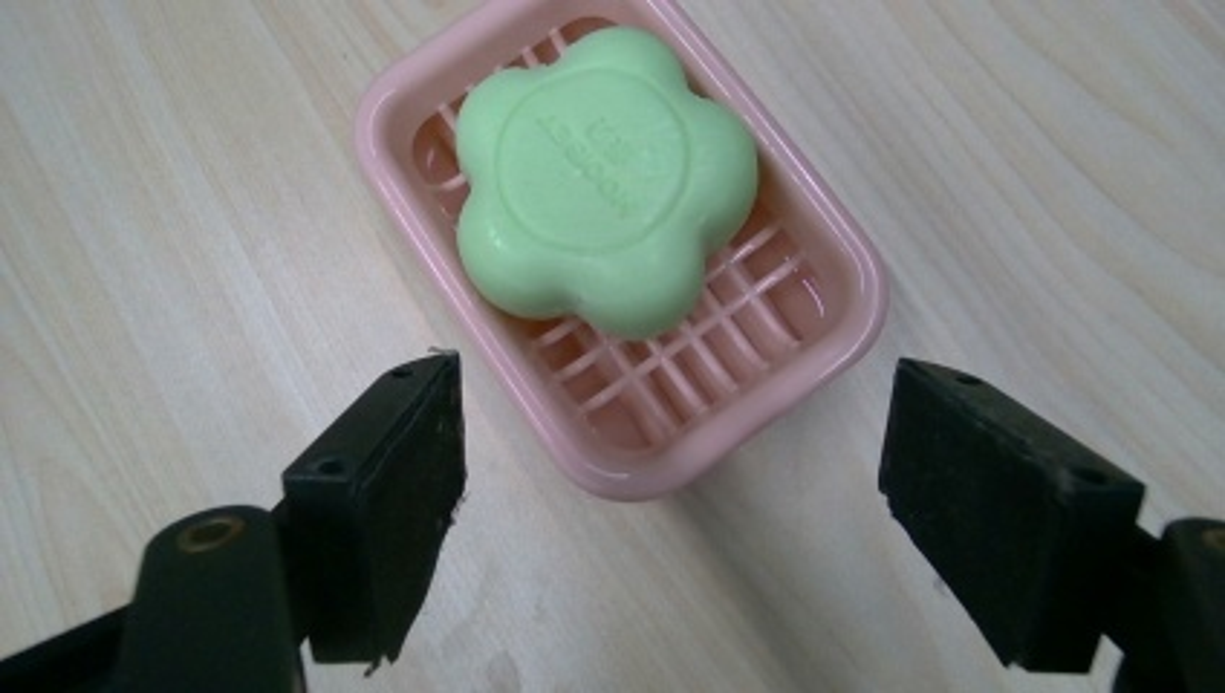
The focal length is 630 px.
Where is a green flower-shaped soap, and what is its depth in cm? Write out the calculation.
Pixel: (611, 163)
Edges: (472, 183), (755, 183)
Span in the image = 755 - 472 = 283 px
Physical span ≈ 5.7 cm
Depth = focal length * physical span / span in the image = 630 * 5.7 / 283 = 12.7 cm
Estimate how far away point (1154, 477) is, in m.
0.155
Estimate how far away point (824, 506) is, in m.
0.160
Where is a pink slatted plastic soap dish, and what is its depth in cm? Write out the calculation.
Pixel: (639, 408)
Edges: (467, 325), (765, 116)
Span in the image = sqrt((765 - 467)^2 + (325 - 116)^2) = 364 px
Physical span ≈ 8.2 cm
Depth = focal length * physical span / span in the image = 630 * 8.2 / 364 = 14.2 cm
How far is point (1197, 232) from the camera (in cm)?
16.1
